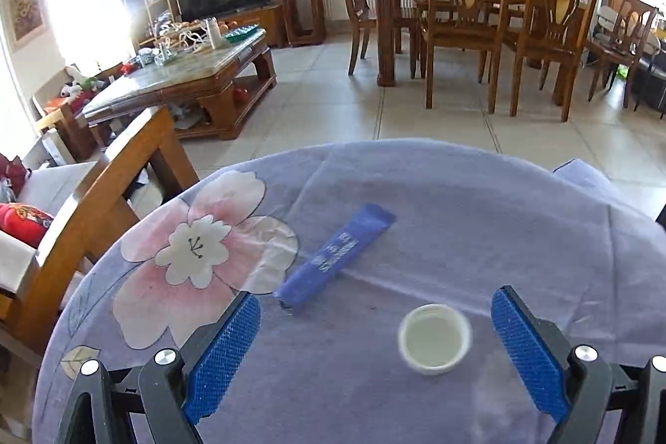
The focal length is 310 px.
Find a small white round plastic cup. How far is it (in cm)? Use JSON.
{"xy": [434, 339], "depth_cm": 14.4}
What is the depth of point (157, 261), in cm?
19.0
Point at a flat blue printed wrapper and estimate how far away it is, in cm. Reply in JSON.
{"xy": [332, 257], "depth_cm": 19.4}
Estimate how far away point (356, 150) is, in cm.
25.8
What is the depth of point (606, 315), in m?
0.146
